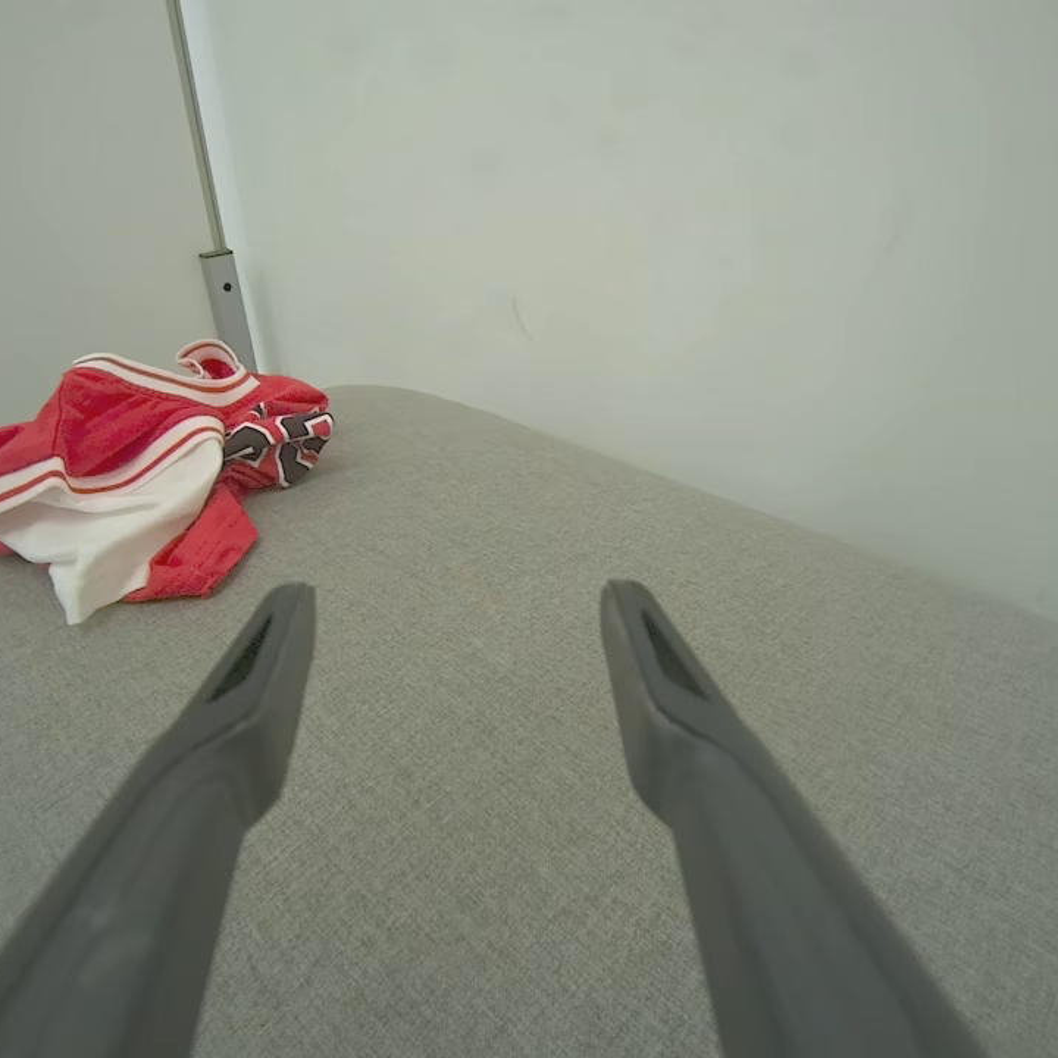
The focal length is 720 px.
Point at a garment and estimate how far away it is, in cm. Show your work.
Pixel: (102, 487)
Opposite edges: (54, 392), (245, 548)
Size in the image = √((245 − 54)² + (548 − 392)²) = 247 px
True size ≈ 11.4 cm
Depth = focal length × true size / size in the image = 720 × 11.4 / 247 = 33.2 cm
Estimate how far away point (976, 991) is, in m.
0.163
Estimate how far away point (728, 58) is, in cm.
44.1
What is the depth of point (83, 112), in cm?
79.1
